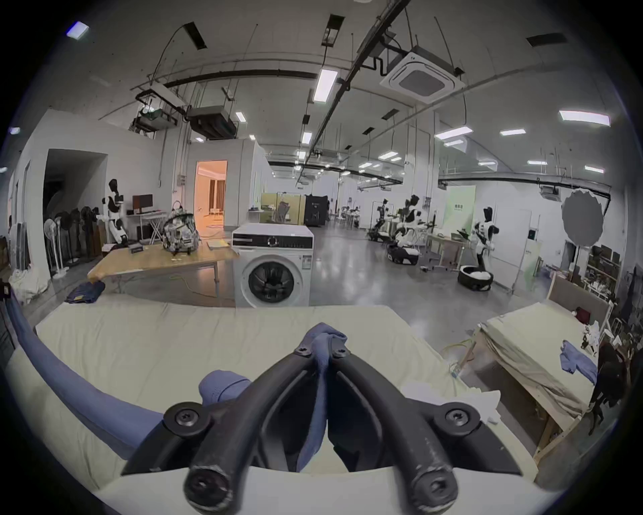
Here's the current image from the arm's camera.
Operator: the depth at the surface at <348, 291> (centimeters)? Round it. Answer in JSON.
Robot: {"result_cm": 263}
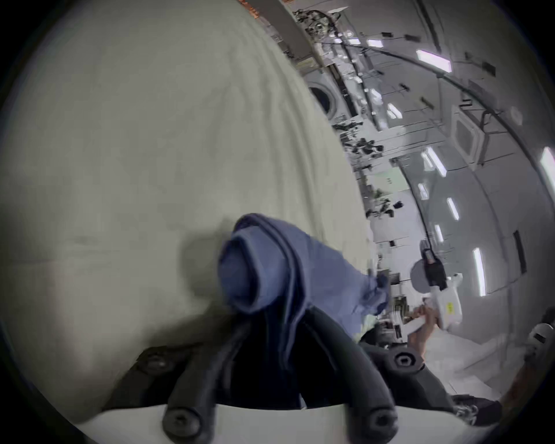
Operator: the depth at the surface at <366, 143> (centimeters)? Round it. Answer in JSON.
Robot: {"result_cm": 415}
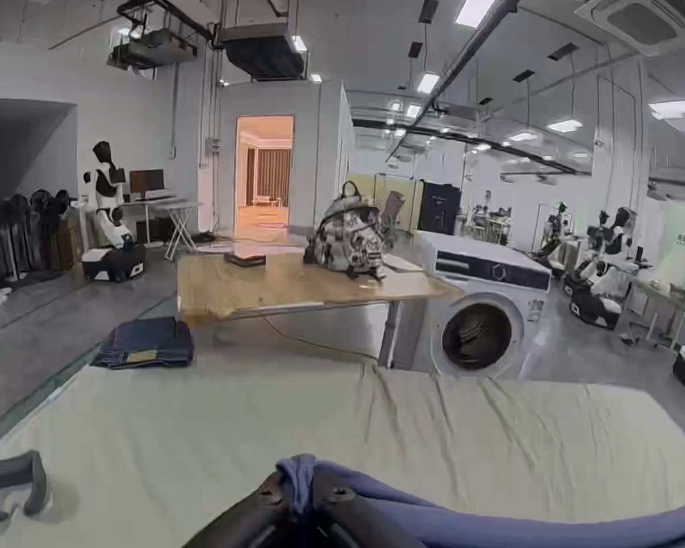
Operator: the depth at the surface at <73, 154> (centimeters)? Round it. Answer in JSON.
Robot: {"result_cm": 327}
